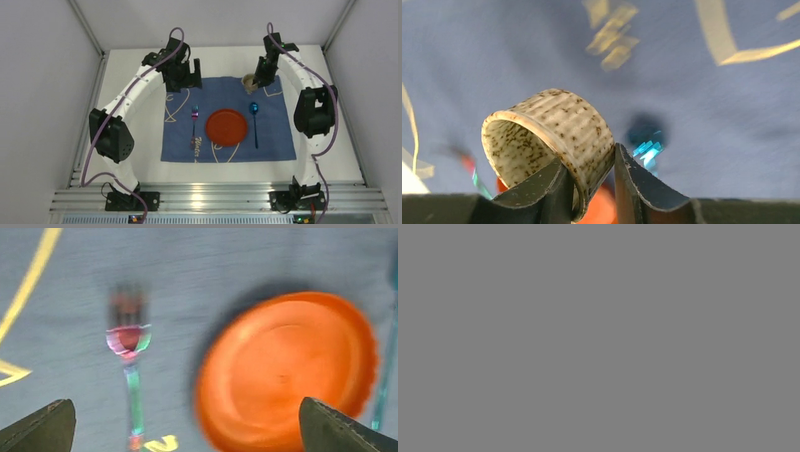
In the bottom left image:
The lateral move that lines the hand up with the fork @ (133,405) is 1.7 in to the left.
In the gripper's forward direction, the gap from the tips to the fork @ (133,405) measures 4.0 in.
